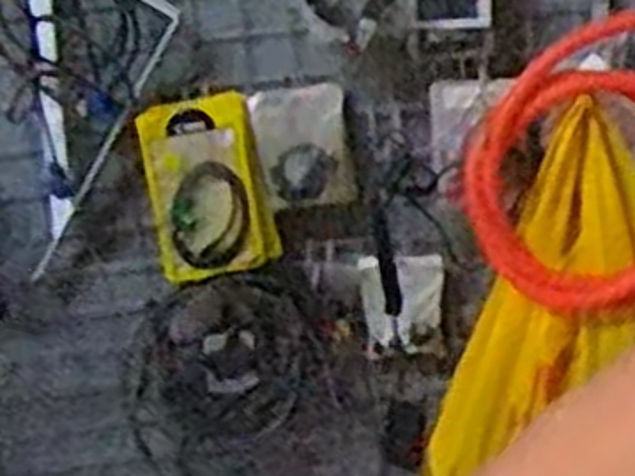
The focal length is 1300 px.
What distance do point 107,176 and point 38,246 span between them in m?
0.110

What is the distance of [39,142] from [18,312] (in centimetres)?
21.0

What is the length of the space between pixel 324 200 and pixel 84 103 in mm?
290

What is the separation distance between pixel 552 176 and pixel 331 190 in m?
0.251

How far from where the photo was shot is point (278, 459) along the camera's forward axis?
1620 mm

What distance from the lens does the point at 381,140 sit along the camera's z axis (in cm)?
145.8

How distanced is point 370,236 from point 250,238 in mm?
138

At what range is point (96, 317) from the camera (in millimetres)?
1502

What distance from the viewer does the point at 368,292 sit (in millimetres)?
1528

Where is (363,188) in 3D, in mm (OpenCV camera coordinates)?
(52, -56, 1473)

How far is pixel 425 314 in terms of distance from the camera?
1539 millimetres

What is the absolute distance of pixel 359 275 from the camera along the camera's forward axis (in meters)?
1.516

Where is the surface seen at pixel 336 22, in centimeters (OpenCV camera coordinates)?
(2.0, -22.3, 135.0)

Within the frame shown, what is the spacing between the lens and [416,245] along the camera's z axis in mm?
1472

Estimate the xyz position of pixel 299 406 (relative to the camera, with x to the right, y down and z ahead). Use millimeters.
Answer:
(-21, 206, 1587)

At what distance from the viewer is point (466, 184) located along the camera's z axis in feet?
4.621

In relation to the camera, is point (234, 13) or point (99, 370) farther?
point (99, 370)

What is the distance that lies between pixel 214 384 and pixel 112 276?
191 mm

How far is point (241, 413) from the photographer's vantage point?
158.1 centimetres
